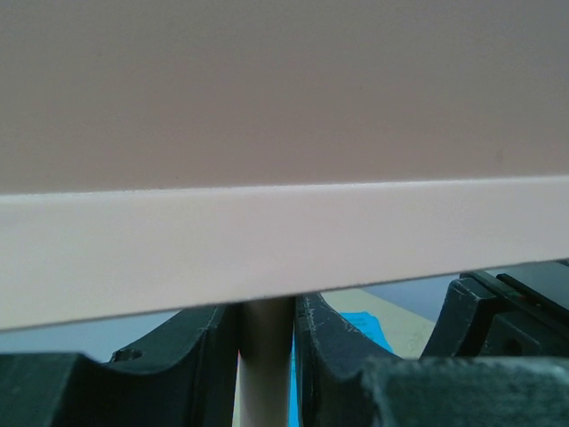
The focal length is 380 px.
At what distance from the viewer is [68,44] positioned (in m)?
0.069

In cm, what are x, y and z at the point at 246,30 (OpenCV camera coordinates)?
(-0.7, -3.6, 7.5)

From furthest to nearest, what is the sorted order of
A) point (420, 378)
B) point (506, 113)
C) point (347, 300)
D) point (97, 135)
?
point (347, 300) → point (506, 113) → point (97, 135) → point (420, 378)

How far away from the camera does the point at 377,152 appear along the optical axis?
0.086 m

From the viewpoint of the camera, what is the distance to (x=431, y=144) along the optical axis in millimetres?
89

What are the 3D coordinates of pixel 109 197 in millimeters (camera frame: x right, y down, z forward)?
(-33, -3, 72)

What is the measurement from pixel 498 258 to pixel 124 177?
0.271 feet

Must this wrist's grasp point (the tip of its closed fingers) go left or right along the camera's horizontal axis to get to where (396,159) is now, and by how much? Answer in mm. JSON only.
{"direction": "right", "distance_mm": 33}

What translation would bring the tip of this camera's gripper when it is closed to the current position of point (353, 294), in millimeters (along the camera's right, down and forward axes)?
(168, 162, 741)

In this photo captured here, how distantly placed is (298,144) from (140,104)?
0.032 m

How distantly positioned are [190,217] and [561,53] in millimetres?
99

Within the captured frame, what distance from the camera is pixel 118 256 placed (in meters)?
0.070

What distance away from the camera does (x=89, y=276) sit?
0.068 meters

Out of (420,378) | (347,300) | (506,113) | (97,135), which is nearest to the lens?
(420,378)

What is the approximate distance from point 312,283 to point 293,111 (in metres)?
0.036

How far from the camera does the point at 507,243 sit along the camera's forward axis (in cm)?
8.8

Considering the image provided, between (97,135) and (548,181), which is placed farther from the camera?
(548,181)

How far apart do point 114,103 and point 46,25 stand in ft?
0.053

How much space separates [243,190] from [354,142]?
2.7 centimetres

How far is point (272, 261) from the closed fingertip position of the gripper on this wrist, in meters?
0.075

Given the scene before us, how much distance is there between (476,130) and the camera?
0.092 m

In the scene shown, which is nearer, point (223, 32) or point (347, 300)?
point (223, 32)

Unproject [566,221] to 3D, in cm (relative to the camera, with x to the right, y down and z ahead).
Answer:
(7.0, 0.2, 9.4)

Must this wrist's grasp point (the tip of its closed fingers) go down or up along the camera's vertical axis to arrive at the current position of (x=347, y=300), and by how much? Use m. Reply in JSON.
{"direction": "down", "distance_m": 0.169}

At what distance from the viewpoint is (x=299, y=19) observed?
0.249 ft

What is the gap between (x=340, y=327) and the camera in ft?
0.285

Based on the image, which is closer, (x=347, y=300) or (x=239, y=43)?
(x=239, y=43)
